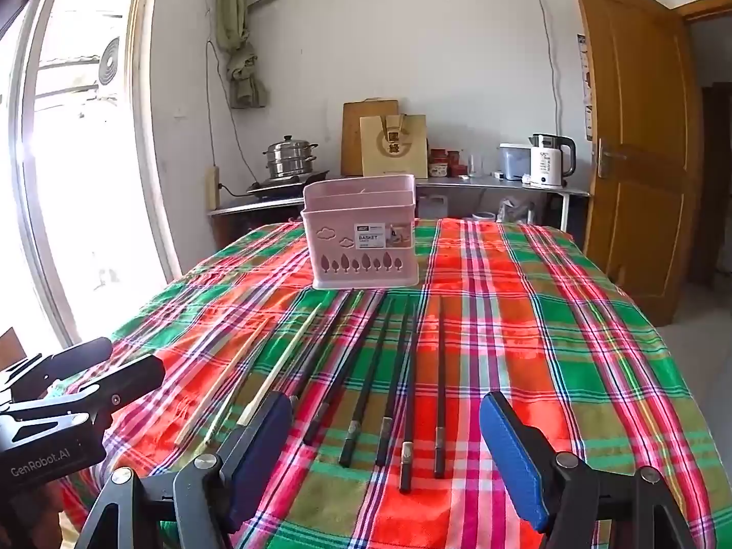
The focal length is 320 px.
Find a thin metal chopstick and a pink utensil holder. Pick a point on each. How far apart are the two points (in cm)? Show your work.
Thin metal chopstick: at (386, 426), depth ≈ 22.2 cm
Pink utensil holder: at (358, 222), depth ≈ 38.1 cm
Offset across the image ≈ 19.9 cm
Depth offset = 38.1 - 22.2 = 15.9 cm
Total distance = √(offset across the image² + depth offset²) = √(19.9² + 15.9²) = 25.5 cm
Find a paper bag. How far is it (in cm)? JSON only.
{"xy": [395, 141], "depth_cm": 131.5}
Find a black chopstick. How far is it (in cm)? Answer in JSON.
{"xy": [355, 426], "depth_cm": 22.1}
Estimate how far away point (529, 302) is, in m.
0.35
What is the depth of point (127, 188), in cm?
106.2
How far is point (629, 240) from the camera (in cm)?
116.1
